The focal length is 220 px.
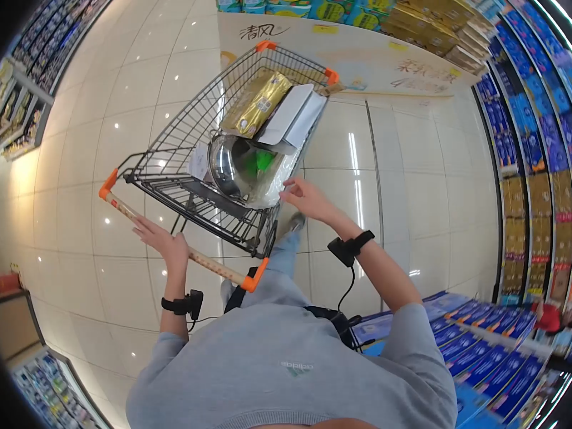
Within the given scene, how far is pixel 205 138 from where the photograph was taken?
0.883 meters

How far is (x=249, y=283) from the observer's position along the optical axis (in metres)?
0.487

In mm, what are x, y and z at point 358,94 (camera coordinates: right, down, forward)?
(616, -1041, 1622)

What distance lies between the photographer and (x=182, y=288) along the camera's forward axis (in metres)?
0.425

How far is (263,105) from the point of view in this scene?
2.565 feet

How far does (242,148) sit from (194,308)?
2.354ft

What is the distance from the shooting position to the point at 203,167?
87.9 centimetres

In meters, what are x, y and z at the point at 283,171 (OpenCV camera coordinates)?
(-0.011, -0.153, 0.778)

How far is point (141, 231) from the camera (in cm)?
45.0

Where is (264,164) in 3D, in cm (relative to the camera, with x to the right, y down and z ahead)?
(-10.1, -22.6, 98.6)

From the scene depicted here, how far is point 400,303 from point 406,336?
0.080m

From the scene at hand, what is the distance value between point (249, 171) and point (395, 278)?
779 mm

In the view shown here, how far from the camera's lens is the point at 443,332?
3.474 ft

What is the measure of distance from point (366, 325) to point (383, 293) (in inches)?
51.90

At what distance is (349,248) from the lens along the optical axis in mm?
470

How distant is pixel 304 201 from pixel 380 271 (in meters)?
0.212

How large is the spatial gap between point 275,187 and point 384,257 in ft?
1.545

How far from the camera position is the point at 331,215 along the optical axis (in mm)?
435
